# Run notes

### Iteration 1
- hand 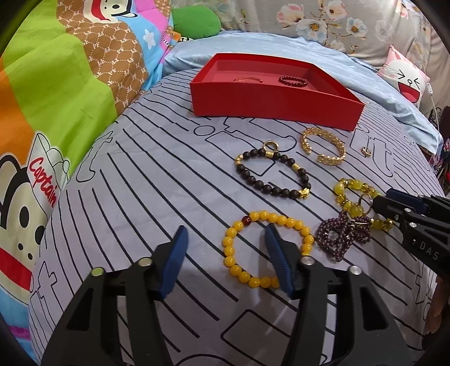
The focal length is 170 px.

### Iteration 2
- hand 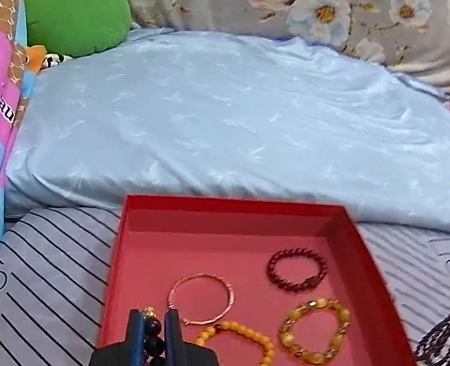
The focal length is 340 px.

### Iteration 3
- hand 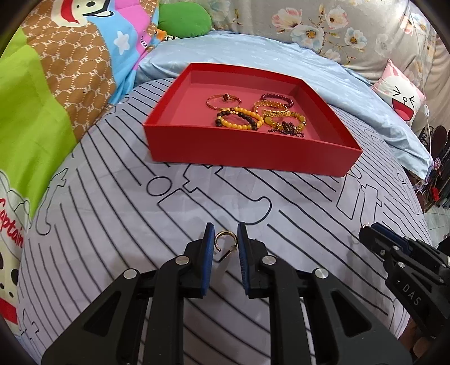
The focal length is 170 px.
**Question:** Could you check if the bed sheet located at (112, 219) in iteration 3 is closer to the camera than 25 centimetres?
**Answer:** Yes

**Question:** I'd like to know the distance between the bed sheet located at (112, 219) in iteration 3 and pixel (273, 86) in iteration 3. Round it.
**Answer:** 37 centimetres

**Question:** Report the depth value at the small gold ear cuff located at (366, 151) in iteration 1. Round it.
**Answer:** 18 centimetres

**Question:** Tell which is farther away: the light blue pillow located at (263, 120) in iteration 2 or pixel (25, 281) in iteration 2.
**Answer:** The light blue pillow located at (263, 120) in iteration 2

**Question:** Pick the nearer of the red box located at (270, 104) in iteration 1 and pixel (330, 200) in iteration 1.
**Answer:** Pixel (330, 200) in iteration 1

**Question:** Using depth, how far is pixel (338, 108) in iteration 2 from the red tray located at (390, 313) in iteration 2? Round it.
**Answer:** 50 centimetres

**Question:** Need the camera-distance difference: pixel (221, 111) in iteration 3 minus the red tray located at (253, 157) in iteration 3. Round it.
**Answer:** 8 centimetres

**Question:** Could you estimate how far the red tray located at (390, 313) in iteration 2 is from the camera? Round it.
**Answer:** 26 centimetres

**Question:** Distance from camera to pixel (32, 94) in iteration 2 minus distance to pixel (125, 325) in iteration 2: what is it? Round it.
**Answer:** 29 centimetres

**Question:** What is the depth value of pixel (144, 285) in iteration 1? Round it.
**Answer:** 6 centimetres

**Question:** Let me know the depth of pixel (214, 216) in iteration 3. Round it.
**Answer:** 15 centimetres

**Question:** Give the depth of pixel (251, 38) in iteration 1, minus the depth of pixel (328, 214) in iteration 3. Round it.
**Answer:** 51 centimetres

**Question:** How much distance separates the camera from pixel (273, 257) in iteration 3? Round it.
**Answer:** 8 centimetres

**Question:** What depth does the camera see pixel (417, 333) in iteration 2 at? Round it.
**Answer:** 29 centimetres

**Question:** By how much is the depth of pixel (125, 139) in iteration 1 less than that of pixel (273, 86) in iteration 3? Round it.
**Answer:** 12 centimetres

